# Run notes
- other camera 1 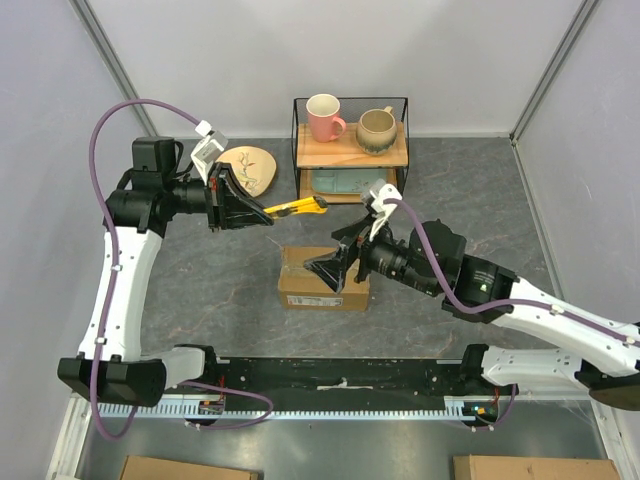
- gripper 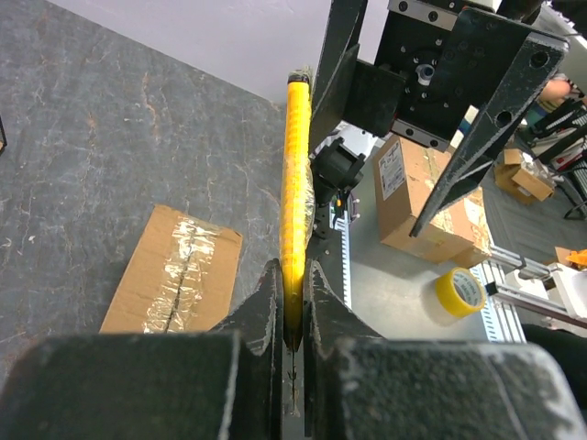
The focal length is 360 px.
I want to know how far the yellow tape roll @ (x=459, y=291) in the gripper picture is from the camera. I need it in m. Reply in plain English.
The image puts the yellow tape roll @ (x=459, y=291) in the gripper picture at a depth of 0.732 metres.

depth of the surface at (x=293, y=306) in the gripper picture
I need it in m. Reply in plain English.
Relative to the camera, the surface at (x=293, y=306) in the gripper picture sits at a depth of 0.096 metres.

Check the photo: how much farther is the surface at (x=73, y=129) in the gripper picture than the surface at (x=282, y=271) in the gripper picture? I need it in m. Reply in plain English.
The depth offset of the surface at (x=73, y=129) in the gripper picture relative to the surface at (x=282, y=271) in the gripper picture is 0.449 metres.

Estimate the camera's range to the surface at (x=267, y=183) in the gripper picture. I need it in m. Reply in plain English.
The surface at (x=267, y=183) in the gripper picture lies at roughly 0.703 metres from the camera.

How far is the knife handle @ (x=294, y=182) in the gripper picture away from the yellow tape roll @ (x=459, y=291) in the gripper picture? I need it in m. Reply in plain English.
The knife handle @ (x=294, y=182) in the gripper picture and the yellow tape roll @ (x=459, y=291) in the gripper picture are 0.699 metres apart.

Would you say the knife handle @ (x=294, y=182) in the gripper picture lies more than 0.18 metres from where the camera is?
No

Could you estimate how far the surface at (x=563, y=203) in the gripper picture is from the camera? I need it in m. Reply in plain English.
In camera coordinates, the surface at (x=563, y=203) in the gripper picture has a depth of 3.732 metres.

